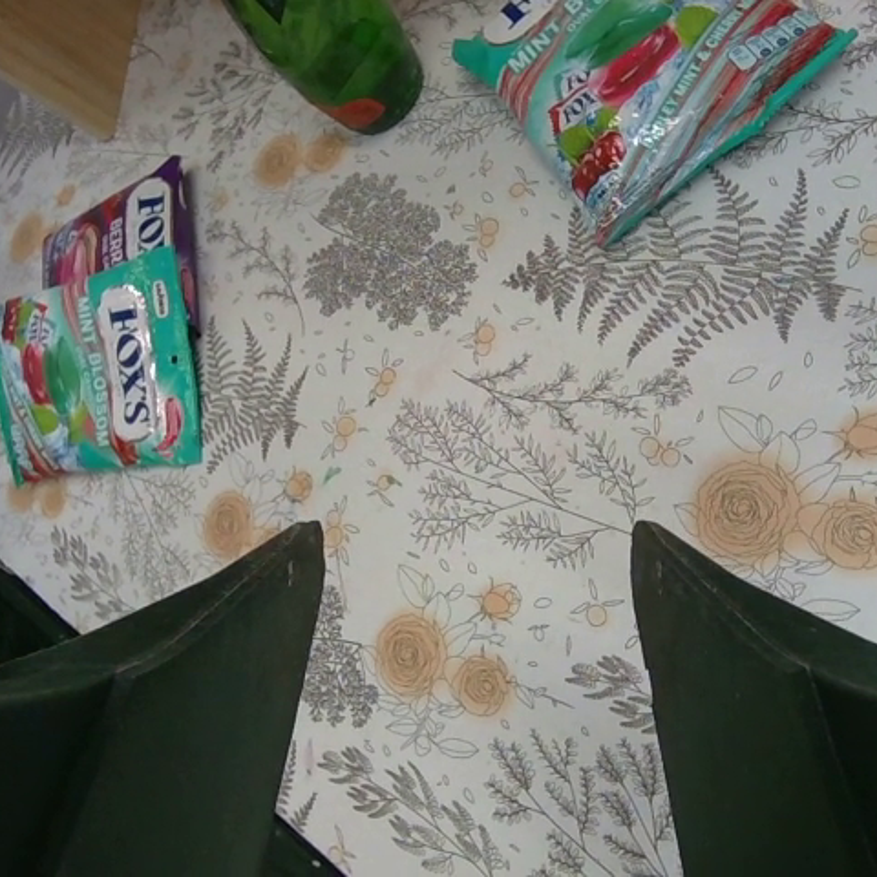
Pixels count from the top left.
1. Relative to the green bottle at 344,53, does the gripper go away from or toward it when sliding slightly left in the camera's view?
Toward
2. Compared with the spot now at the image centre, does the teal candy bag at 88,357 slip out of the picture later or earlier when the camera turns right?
Earlier
